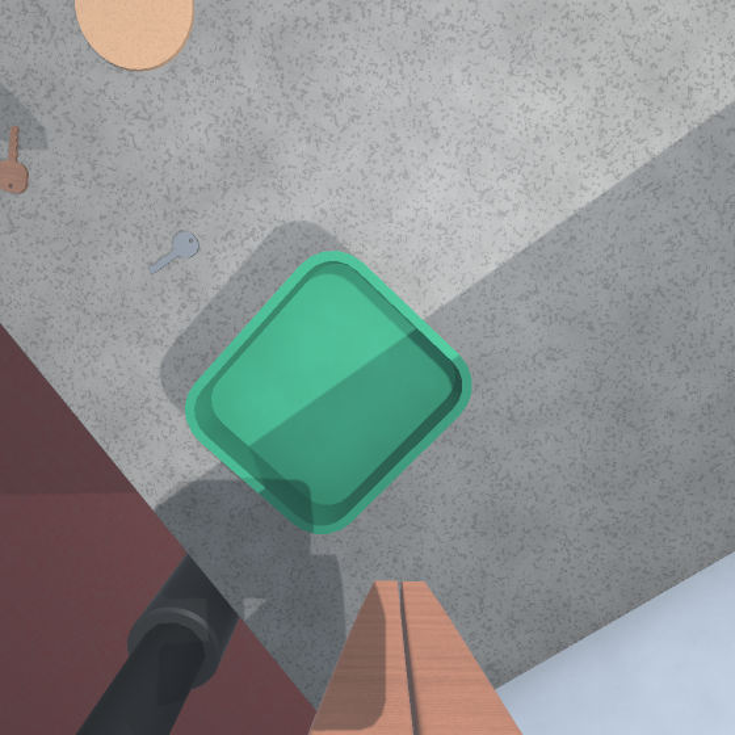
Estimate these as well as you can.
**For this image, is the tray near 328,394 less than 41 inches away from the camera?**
Yes

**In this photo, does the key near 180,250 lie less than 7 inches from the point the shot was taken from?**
No

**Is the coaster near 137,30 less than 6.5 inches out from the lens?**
No

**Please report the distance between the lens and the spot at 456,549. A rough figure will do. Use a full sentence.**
Relative to the camera, the spot at 456,549 sits at a depth of 18 inches.

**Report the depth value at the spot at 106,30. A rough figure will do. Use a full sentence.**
The camera is separated from the spot at 106,30 by 15 inches.

